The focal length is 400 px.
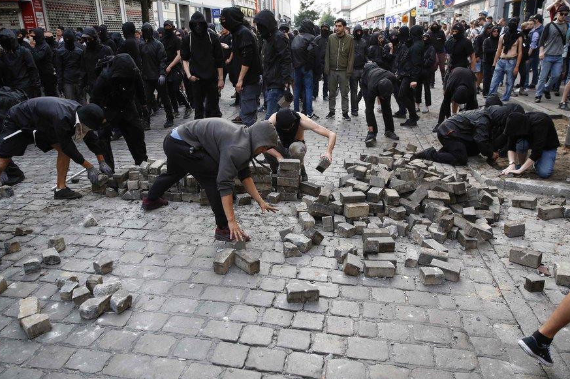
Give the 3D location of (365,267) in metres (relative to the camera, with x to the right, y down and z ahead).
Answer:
(0.75, 0.73, 3.79)

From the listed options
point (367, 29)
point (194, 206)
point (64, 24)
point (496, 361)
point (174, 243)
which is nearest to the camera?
point (496, 361)

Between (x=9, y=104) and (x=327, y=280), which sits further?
(x=9, y=104)

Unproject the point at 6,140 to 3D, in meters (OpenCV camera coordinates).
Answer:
(-3.53, -0.62, 5.16)

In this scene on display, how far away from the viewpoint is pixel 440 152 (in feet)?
22.8

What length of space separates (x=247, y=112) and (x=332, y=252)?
4150 mm

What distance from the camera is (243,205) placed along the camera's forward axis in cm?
530

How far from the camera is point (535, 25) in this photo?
467 inches

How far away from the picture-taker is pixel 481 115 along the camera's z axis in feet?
21.3

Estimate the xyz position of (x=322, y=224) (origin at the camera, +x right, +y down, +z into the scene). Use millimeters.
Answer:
(438, 406, 4751)

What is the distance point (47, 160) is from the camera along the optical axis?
760cm

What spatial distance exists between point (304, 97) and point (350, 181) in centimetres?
524

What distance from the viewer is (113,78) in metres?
6.20

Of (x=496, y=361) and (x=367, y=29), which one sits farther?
(x=367, y=29)

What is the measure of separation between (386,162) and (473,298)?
310 cm

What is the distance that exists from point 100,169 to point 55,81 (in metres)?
5.40

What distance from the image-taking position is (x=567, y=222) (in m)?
4.80

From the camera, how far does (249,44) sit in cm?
726

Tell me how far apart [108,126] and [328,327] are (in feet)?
16.1

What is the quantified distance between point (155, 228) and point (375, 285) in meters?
2.65

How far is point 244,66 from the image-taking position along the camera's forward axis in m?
7.35

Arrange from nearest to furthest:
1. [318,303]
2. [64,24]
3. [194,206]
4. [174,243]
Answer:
1. [318,303]
2. [174,243]
3. [194,206]
4. [64,24]

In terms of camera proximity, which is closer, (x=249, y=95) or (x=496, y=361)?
(x=496, y=361)
